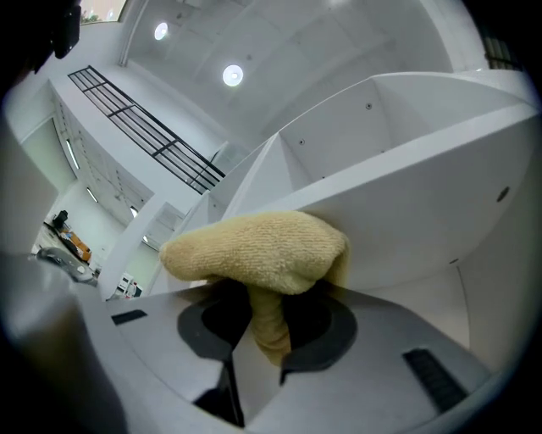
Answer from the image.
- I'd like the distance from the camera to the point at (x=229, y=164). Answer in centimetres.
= 324.9
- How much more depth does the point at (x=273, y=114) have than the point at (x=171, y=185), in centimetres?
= 25.9
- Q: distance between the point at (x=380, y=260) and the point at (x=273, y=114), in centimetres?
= 265.2
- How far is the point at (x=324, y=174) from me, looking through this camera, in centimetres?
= 34.4
